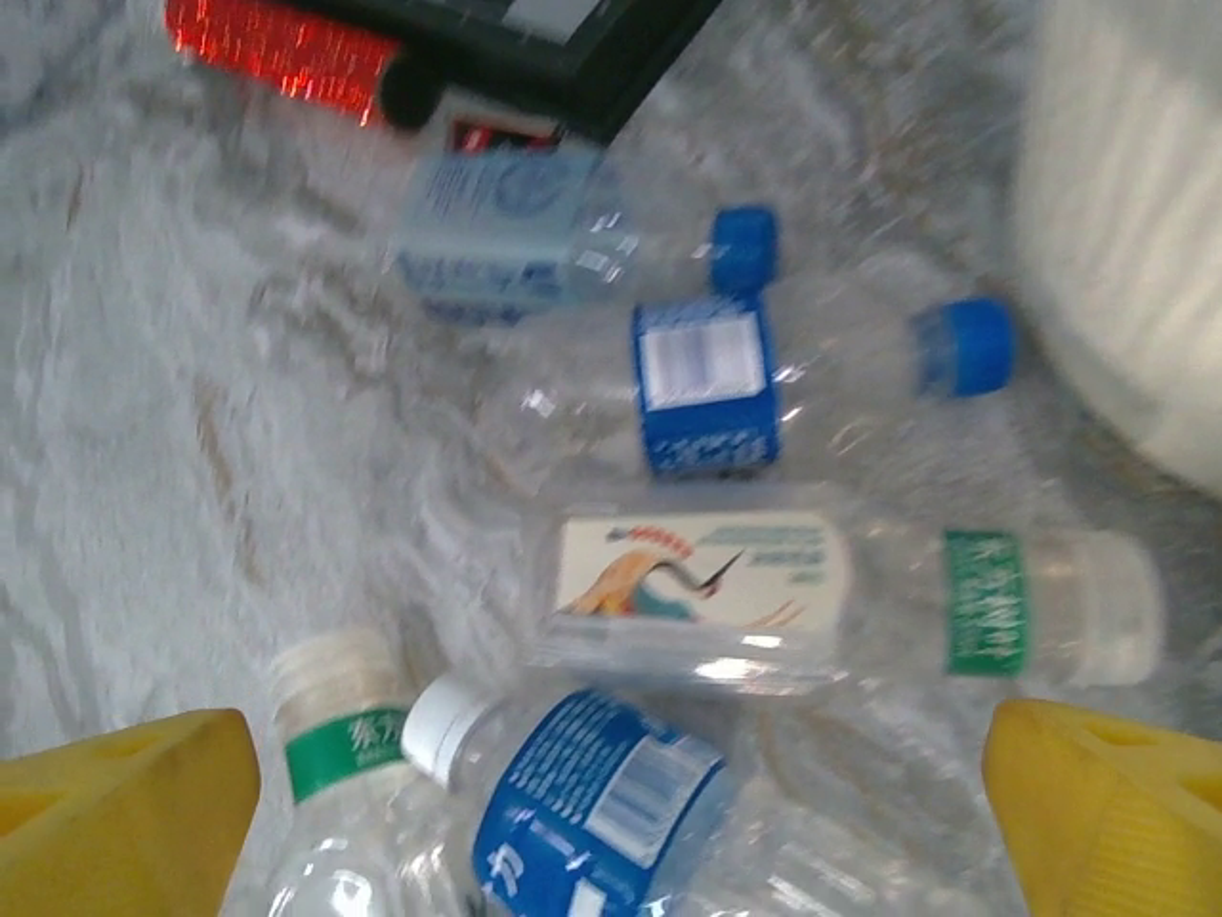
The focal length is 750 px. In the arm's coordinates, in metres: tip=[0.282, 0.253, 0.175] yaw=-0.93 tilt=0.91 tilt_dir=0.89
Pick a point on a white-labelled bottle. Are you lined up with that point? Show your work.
White-labelled bottle: pixel (707, 595)
Going straight down, the gripper lands at: (771, 772)
Error right in the image ≈ -0.005 m
Error up in the image ≈ 0.041 m
Image right, in the arm's axes = (cos(yaw), sin(yaw)) = (cos(-0.93), sin(-0.93)) = (0.598, -0.802)
Image up, in the arm's axes = (-sin(yaw), cos(yaw)) = (0.802, 0.598)
Move = error right · image right + error up · image up = -0.005 · (0.598, -0.802) + 0.041 · (0.802, 0.598) = (0.030, 0.029) m
Goal = tip + move = (0.282, 0.253) + (0.030, 0.029) = (0.312, 0.282) m
Distance to move = √(0.030² + 0.029²) = 0.042 m
Lined up (within 0.02 m)? 0.042 ≥ 0.02, so no
